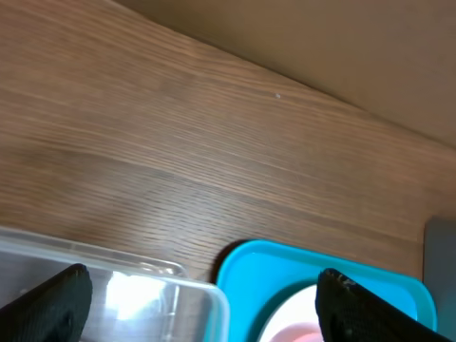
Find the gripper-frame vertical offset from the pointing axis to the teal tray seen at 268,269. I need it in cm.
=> down by 17.8 centimeters
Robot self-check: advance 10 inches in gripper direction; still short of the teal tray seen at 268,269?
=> no
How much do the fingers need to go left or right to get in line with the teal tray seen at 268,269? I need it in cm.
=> right by 7.1 centimeters
